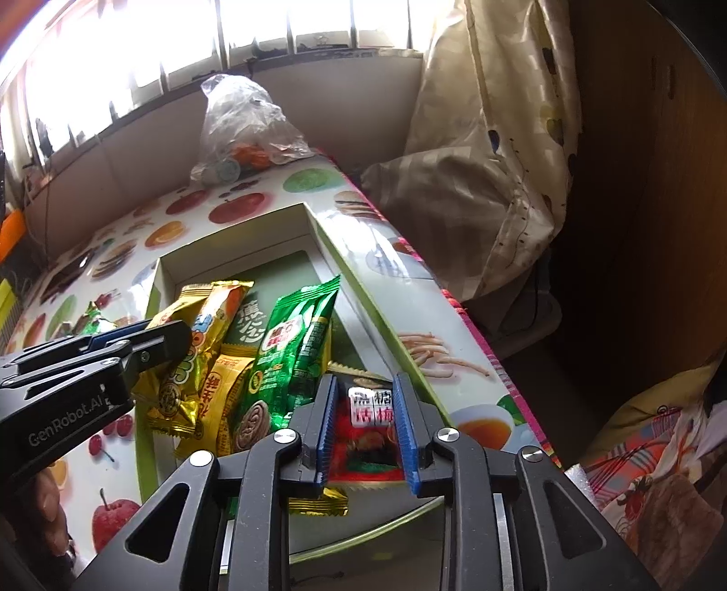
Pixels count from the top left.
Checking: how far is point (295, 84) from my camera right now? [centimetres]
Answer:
42.8 centimetres.
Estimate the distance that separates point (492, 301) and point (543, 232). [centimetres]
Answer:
17.7 centimetres.
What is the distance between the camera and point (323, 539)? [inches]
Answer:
3.8 inches.
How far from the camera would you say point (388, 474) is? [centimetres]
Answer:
10.4 centimetres.
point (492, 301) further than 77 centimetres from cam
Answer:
No.
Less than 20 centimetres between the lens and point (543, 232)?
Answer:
No.
